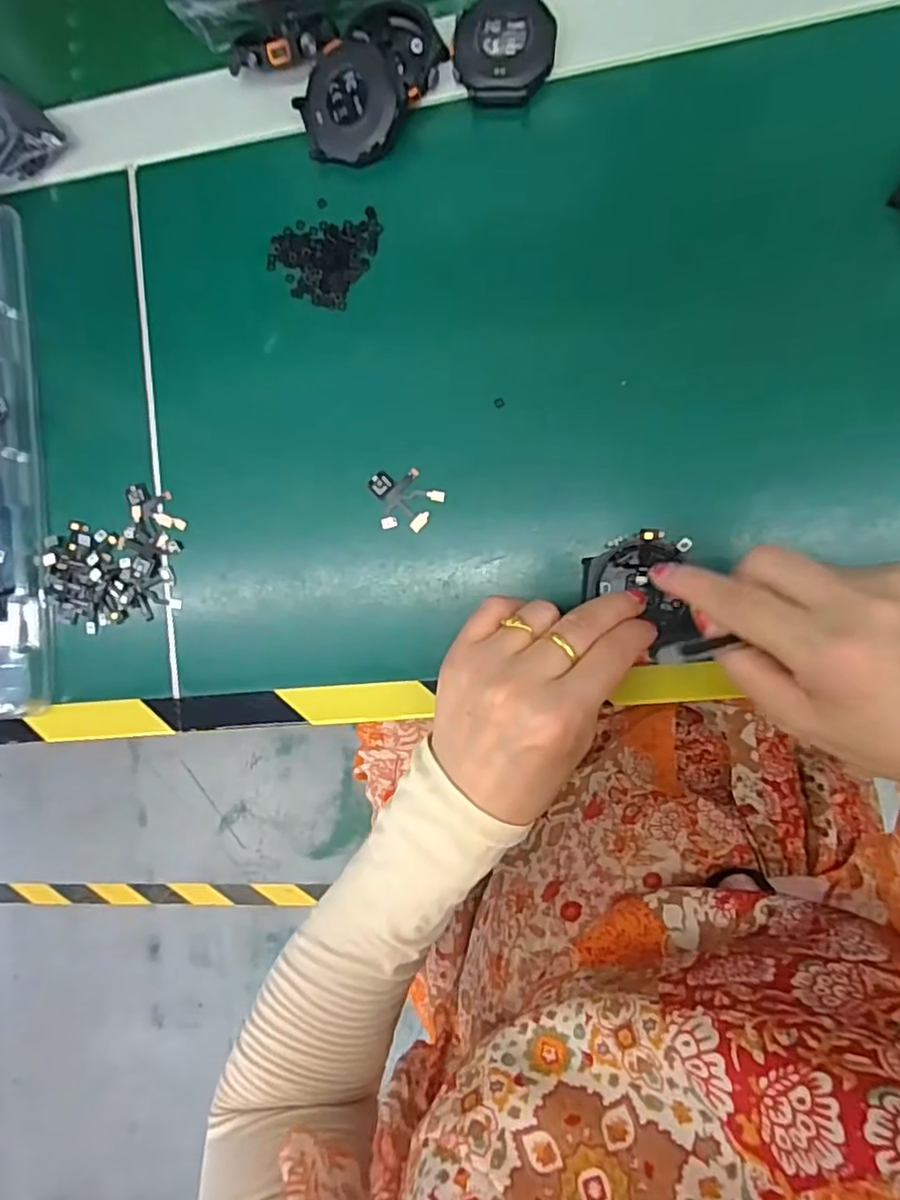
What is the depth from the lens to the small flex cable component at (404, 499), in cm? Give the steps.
Edge pixels: (370, 492), (445, 492)
True span across the line of sight ≈ 3.7 cm
Span in pixels = 445 - 370 = 75 px
Focal length ≈ 620 px
Depth = focal length · true span / span in pixels = 620 · 3.7 / 75 = 30.6 cm
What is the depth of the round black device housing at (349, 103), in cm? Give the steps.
Edge pixels: (349, 39), (349, 167)
True span across the line of sight ≈ 6.2 cm
Span in pixels = 167 - 39 = 128 px
Depth = focal length · true span / span in pixels = 620 · 6.2 / 128 = 30.0 cm
